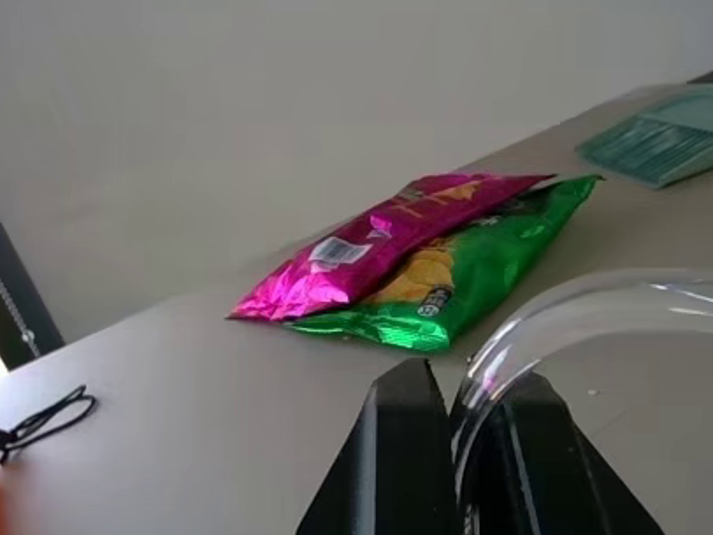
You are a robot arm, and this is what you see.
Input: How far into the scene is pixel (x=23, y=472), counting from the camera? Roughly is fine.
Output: 40cm from the camera.
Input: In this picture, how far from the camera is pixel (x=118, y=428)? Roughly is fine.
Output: Estimated at 42cm.
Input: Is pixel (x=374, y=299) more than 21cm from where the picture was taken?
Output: Yes
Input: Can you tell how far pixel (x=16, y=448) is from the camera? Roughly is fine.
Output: The camera is 43cm from pixel (x=16, y=448).
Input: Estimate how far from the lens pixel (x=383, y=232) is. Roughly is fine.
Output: 46cm.
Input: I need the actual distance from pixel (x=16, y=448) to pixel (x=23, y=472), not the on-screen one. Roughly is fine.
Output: I get 3cm.
